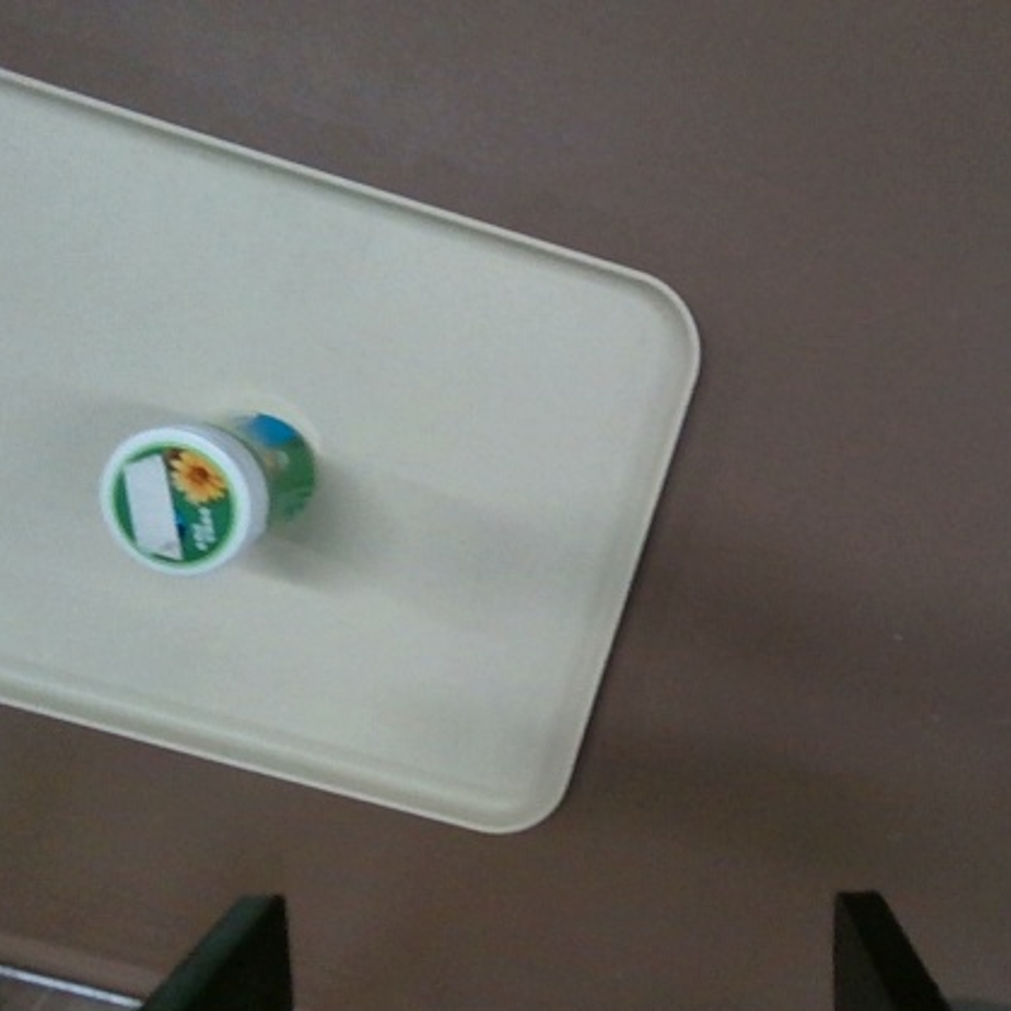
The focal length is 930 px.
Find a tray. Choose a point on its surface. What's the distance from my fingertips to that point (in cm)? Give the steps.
Where the fingertips would meet: at (565, 900), depth ~ 15.5 cm
Tray: at (73, 271), depth ~ 38.9 cm
Ahead = object depth - fingertip depth = 38.9 - 15.5 = 23.4 cm
Right of the fingertips ~ -22.2 cm
Down from the fingertips ~ -18.4 cm
Total distance = sqrt(ahead**2 + right**2 + down**2) = sqrt(23.4**2 + (-22.2)**2 + (-18.4)**2) = 37.1 cm
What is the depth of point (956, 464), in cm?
41.7
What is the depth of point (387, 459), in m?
0.41
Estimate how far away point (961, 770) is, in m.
0.46
